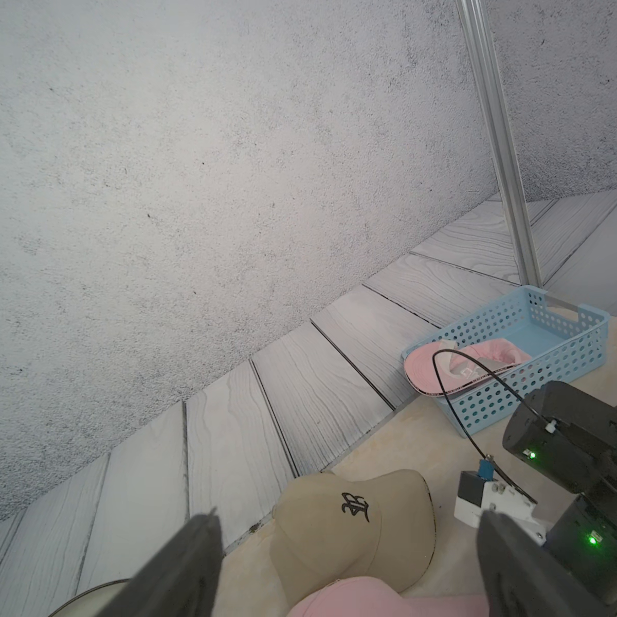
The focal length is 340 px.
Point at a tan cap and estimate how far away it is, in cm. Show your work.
Position in the image: (346, 527)
Edge pixels: (269, 546), (436, 522)
Size in pixels = √((436 - 269)² + (546 - 522)²) = 169 px
Real size ≈ 21.4 cm
Depth = focal length · real size / size in pixels = 340 · 21.4 / 169 = 43.1 cm
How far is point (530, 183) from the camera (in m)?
0.81
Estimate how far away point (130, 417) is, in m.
0.71
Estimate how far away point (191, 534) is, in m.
0.08
